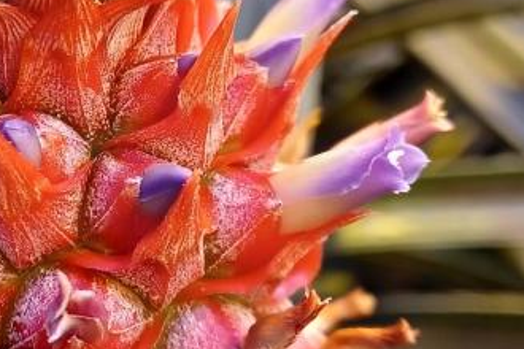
To fit around the purple flower at pixel (359, 168), the fingers should spread 7 mm.
The real-world length of the purple flower at pixel (359, 168) comes to approximately 19 mm.
